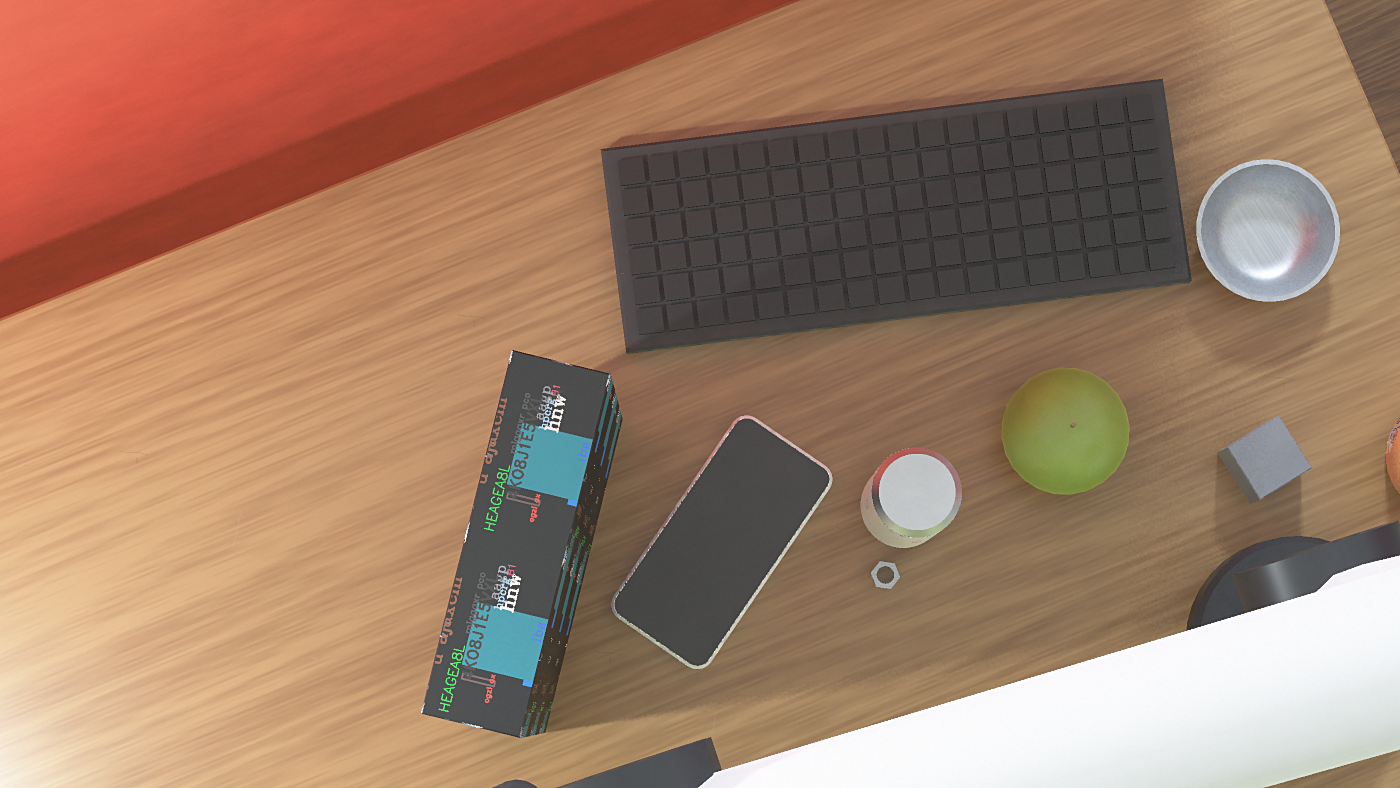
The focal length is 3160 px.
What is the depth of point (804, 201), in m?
1.99
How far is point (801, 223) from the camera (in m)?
1.99
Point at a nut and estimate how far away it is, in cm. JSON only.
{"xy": [892, 568], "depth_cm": 197.3}
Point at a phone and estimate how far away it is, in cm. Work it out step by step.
Pixel: (721, 542)
Edge pixels: (653, 642), (789, 442)
Apparent span = √((789 - 653)² + (642 - 442)²) = 242 px
True span ≈ 15.1 cm
Depth = focal length · true span / apparent span = 3160 · 15.1 / 242 = 197.2 cm
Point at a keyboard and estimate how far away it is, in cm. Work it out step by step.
Pixel: (895, 216)
Edge pixels: (613, 251), (1176, 181)
Apparent span = √((1176 - 613)² + (251 - 181)²) = 567 px
True span ≈ 35.7 cm
Depth = focal length · true span / apparent span = 3160 · 35.7 / 567 = 199.0 cm
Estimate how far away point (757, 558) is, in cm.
197.3
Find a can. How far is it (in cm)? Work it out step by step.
Pixel: (911, 497)
Edge pixels: (879, 466), (942, 529)
Apparent span = √((942 - 879)² + (529 - 466)²) = 89 px
True span ≈ 5.2 cm
Depth = focal length · true span / apparent span = 3160 · 5.2 / 89 = 184.6 cm
